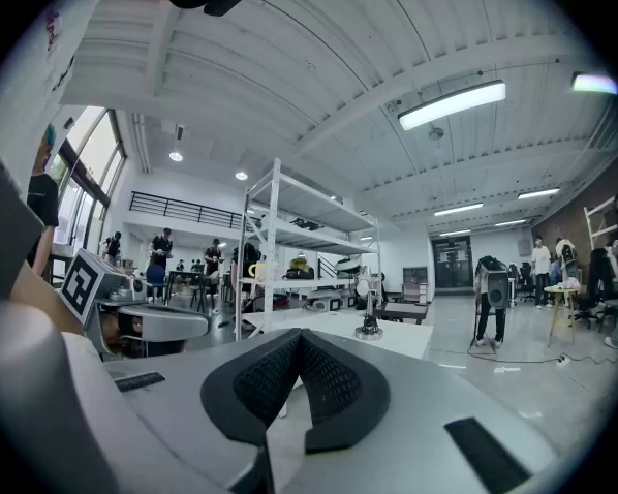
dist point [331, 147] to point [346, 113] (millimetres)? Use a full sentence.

Measured point to point, point [331, 147] and point [346, 113] are 711 millimetres apart.

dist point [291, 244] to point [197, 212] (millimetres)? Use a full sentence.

Measured point to point, point [291, 244] and point [197, 212] are 5980 millimetres apart.

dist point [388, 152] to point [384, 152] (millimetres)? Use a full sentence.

Measured point to point, point [388, 152] and point [384, 152] are 50 millimetres apart.

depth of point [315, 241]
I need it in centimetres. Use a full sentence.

Along the camera's viewing axis, point [315, 241] is 164.1 centimetres out.

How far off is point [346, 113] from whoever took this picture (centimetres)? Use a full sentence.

The depth of point [346, 113] is 136.3 centimetres.

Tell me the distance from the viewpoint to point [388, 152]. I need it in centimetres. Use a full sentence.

Point [388, 152] is at a depth of 206.8 centimetres.

